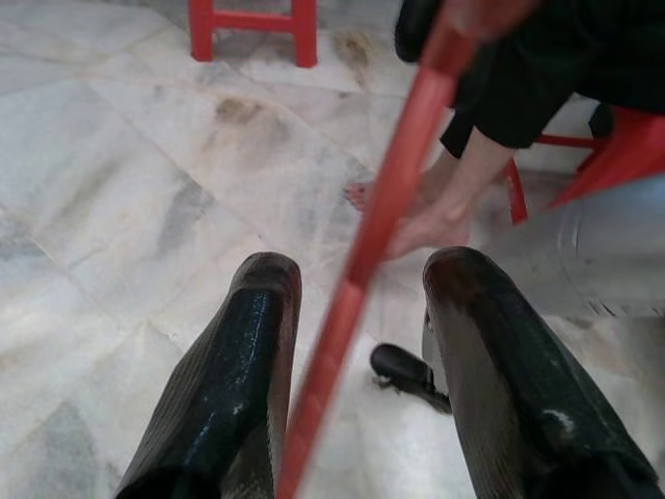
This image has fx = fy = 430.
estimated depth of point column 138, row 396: 715 mm
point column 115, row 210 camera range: 868 mm
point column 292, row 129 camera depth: 1024 mm
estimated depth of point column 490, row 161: 671 mm
